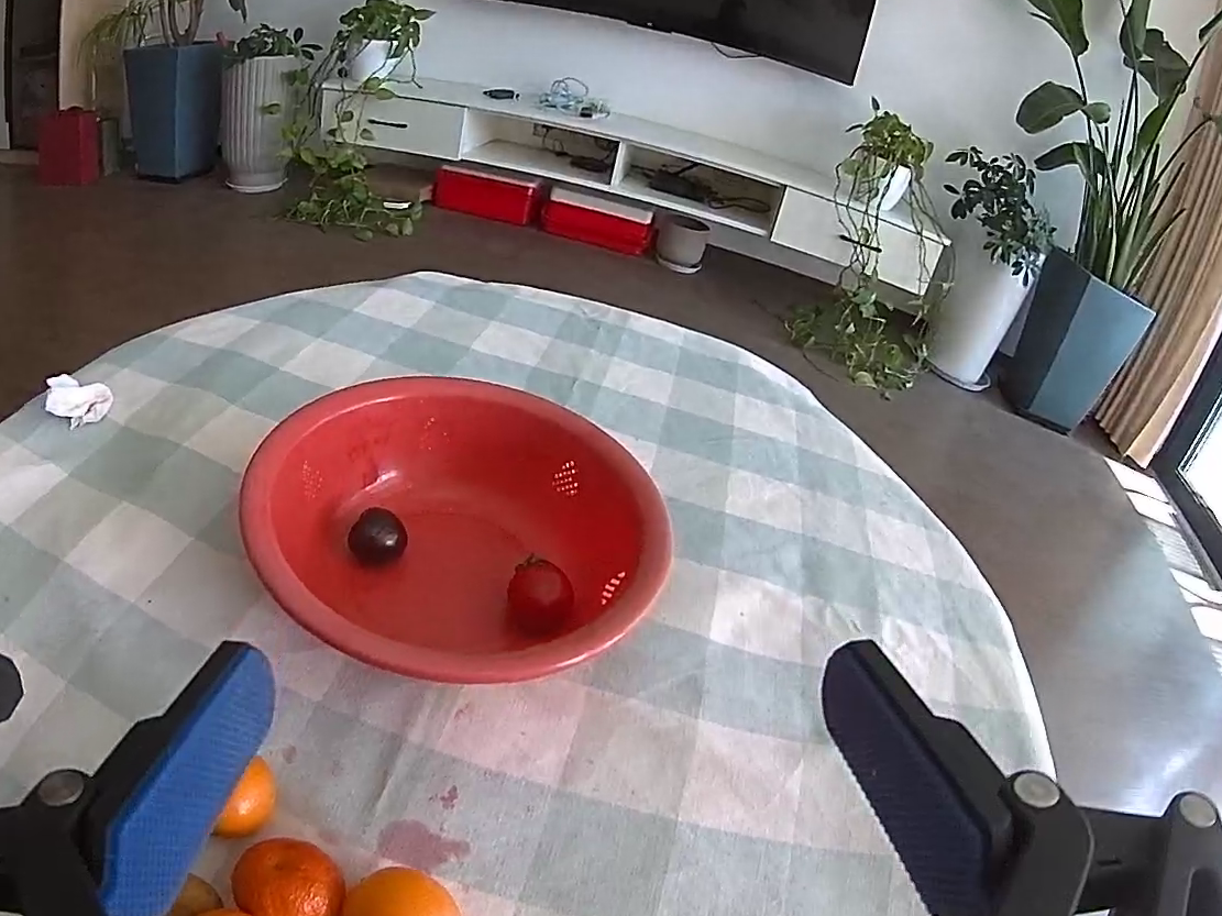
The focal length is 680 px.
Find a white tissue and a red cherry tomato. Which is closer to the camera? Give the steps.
White tissue: pixel (81, 403), depth ≈ 36.0 cm
Red cherry tomato: pixel (540, 596), depth ≈ 30.8 cm
Compare the depths: 30.8 < 36.0
Closer: red cherry tomato
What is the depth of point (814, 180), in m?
1.85
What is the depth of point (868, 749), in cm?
8.7
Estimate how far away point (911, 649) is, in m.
0.35
